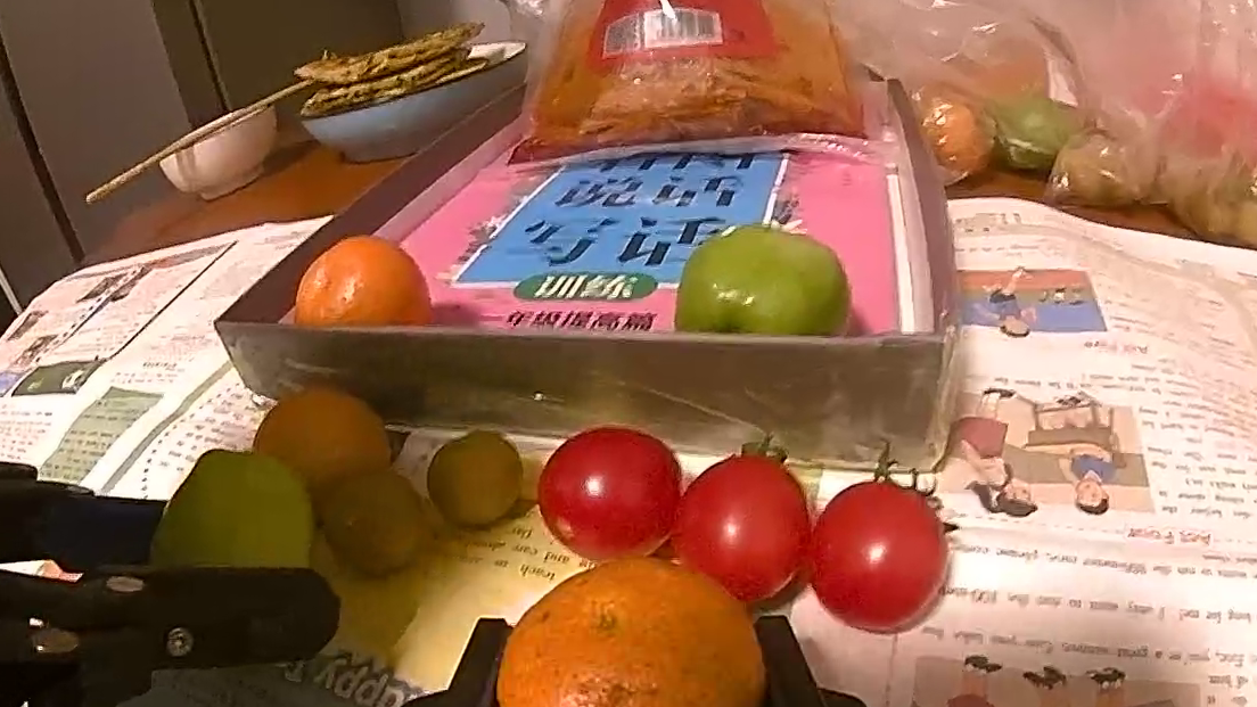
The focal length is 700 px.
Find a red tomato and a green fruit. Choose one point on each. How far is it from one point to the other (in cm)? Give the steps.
Red tomato: at (608, 490), depth: about 14.6 cm
Green fruit: at (747, 279), depth: about 16.0 cm
Gap in the image plane: about 5.8 cm
Depth gap = 16.0 - 14.6 = 1.4 cm
Total distance = sqrt(gap in the image plane^2 + depth gap^2) = sqrt(5.8^2 + 1.4^2) = 6.0 cm
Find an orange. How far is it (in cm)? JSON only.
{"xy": [633, 669], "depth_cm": 9.1}
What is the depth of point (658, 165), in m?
0.328
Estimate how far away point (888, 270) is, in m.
0.222
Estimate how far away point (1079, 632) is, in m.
0.126
